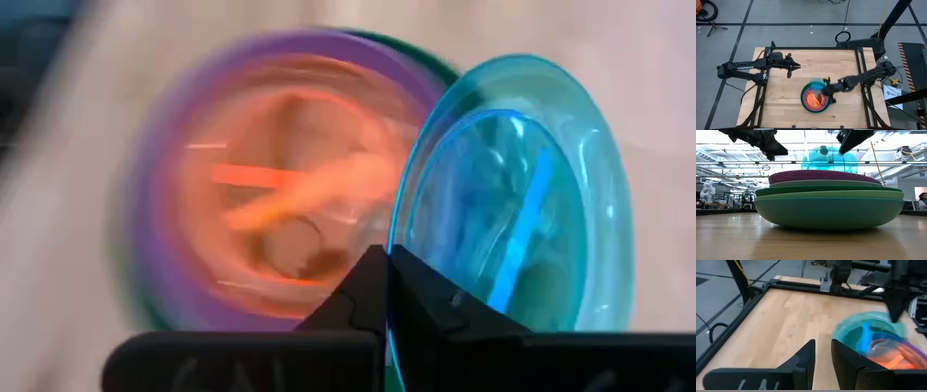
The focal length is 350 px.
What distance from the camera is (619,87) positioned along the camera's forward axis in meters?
0.308

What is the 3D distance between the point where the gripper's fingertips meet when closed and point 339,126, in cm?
12.4

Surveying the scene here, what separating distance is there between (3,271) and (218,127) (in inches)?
6.64

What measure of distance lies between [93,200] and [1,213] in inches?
2.24

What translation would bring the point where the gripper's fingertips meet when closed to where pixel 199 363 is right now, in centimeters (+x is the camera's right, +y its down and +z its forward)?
(-2.6, -0.2, -7.4)

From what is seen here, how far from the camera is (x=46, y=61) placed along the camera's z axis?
26.1 centimetres

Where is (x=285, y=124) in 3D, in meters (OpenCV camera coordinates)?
(-0.039, -0.045, 0.216)

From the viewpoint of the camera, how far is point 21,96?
0.249 m

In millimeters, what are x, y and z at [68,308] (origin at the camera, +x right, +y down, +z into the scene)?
(-179, 70, 221)

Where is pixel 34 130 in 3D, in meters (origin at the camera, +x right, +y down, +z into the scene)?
(-0.223, -0.049, 0.248)

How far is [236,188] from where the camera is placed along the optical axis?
0.206m

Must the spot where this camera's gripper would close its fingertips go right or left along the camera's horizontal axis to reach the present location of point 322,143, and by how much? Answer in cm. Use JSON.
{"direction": "left", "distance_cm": 2.7}

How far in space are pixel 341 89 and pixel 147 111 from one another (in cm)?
15.2

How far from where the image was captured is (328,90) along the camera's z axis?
0.709 feet

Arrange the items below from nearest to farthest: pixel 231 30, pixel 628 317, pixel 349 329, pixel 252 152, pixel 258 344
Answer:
pixel 258 344 < pixel 349 329 < pixel 252 152 < pixel 628 317 < pixel 231 30

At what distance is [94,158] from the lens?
24.7 centimetres

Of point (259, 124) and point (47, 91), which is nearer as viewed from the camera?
point (259, 124)

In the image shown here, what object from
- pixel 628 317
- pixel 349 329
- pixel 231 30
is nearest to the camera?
pixel 349 329

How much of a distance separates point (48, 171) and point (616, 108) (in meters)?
0.449

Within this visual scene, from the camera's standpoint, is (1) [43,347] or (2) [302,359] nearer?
(2) [302,359]

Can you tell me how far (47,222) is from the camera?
0.764 ft

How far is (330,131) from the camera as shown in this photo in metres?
0.214

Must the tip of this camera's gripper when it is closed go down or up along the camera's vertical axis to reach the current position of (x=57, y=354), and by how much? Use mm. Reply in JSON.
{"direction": "down", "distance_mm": 77}

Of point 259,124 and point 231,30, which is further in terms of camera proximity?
point 231,30

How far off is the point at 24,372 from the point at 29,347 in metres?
0.014

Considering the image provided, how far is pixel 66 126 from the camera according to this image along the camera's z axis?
0.251m

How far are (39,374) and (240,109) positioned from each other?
20.1cm
